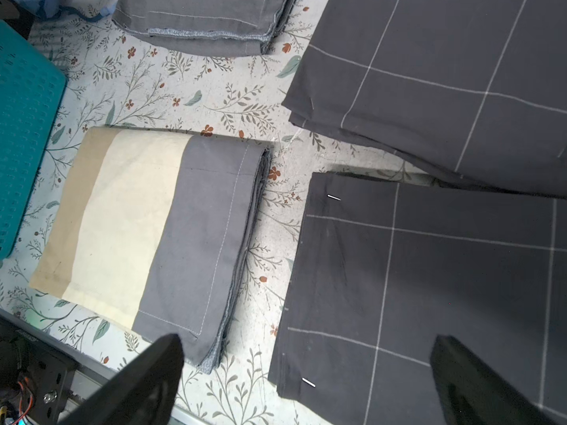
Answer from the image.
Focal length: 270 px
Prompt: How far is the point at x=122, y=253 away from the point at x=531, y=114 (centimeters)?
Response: 40.7 centimeters

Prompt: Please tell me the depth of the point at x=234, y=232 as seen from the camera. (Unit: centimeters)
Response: 26.8 centimeters

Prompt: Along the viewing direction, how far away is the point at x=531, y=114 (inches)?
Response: 6.9 inches

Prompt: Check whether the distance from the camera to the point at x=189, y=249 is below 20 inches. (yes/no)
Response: yes

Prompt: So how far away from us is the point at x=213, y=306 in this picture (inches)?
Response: 10.3 inches

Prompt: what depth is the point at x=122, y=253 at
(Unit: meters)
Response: 0.324 meters

